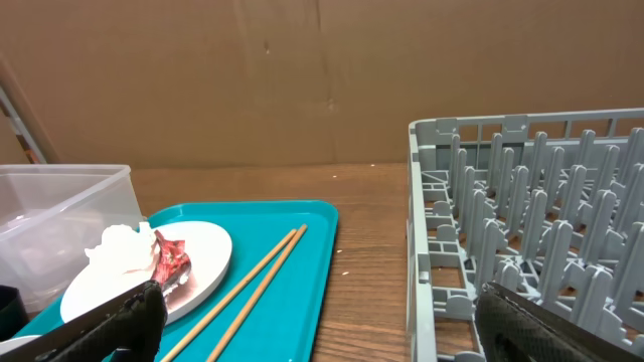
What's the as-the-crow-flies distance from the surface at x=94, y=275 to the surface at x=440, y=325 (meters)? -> About 0.396 m.
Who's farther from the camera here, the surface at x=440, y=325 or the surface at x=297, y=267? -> The surface at x=297, y=267.
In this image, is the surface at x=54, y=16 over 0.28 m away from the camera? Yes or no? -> Yes.
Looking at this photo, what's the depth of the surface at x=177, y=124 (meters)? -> About 0.691 m.
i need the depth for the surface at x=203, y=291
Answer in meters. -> About 0.338 m.
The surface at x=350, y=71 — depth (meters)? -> About 0.559 m.
